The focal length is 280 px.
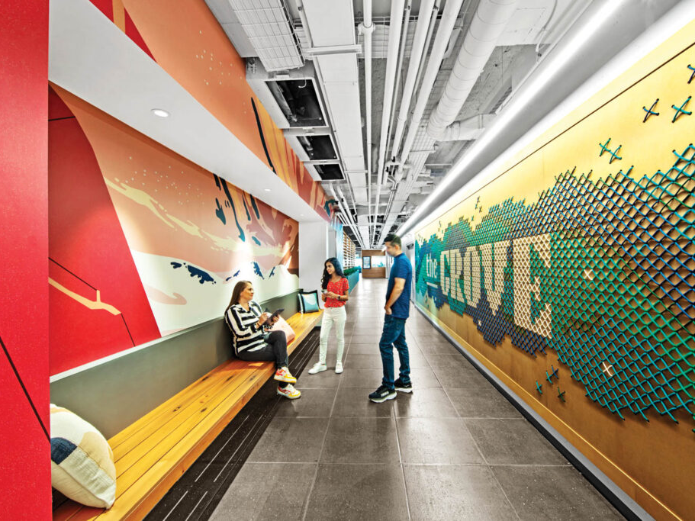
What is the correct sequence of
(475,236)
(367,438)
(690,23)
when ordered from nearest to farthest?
(690,23)
(367,438)
(475,236)

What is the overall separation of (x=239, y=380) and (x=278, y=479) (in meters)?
1.13

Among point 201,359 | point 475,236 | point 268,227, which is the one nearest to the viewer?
point 201,359

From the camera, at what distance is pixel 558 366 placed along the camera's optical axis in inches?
86.4

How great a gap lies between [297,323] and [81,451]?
4.27 meters

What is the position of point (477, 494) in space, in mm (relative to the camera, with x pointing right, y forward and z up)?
(806, 1705, -1444)

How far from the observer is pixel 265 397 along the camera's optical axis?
3.02 meters

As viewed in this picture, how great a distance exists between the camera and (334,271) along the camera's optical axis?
12.0 ft

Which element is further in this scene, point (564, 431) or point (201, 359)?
point (201, 359)

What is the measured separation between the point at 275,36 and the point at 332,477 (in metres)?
3.16

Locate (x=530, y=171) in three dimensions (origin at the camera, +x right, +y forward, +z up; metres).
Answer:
(1.73, 2.61, 0.84)

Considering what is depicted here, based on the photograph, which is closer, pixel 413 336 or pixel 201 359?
pixel 201 359

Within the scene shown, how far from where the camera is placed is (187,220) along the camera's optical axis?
282 centimetres

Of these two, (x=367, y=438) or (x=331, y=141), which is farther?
(x=331, y=141)

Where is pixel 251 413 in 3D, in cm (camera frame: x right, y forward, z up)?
(-92, 270, -147)

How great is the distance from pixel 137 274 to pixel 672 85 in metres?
3.56

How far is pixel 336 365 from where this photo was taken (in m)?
3.70

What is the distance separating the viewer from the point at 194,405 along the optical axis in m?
2.31

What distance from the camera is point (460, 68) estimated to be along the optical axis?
7.27ft

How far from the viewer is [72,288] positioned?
1736 millimetres

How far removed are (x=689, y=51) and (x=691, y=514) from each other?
2218 mm

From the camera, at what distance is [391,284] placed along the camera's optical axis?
294 centimetres

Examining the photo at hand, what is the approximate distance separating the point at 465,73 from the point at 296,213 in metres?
4.19
